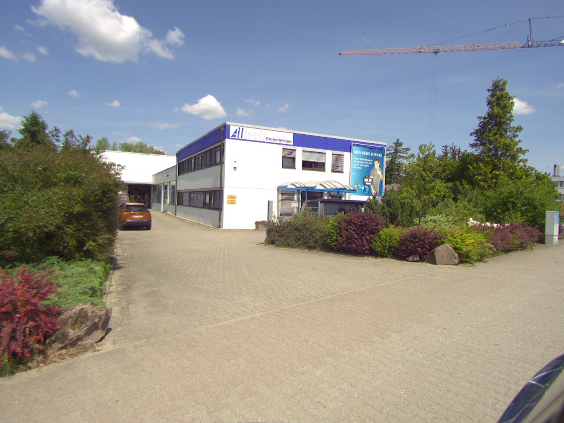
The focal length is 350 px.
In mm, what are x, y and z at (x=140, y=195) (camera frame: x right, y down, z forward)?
(-24202, -2574, 58321)

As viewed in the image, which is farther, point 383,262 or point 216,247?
point 216,247

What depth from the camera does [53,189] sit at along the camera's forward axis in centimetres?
577

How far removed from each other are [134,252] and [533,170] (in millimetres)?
24065

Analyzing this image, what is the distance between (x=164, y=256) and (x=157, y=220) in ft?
61.5

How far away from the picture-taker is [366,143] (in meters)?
26.4

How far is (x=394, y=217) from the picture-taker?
15.6 m

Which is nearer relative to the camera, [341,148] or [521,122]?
[521,122]

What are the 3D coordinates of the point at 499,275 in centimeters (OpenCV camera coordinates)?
(462, 132, 782)

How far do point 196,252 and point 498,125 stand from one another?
62.8 ft

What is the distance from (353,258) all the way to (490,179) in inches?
589

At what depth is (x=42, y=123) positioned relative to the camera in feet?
151

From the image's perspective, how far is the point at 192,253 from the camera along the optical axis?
10.7 m

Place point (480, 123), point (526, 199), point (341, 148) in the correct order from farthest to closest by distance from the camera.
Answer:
point (341, 148) > point (480, 123) > point (526, 199)

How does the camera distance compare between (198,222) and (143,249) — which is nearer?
(143,249)

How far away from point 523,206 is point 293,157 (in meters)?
13.2

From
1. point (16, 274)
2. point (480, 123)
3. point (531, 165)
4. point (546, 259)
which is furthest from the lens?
point (480, 123)

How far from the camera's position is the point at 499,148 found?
21022 millimetres

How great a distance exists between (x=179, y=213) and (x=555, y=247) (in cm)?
2802

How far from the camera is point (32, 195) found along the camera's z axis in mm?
5548

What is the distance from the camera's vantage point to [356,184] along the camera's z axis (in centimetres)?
2618

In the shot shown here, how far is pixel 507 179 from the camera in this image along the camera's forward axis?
677 inches

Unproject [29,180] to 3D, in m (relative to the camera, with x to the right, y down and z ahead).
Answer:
(-4.58, -0.54, 6.04)
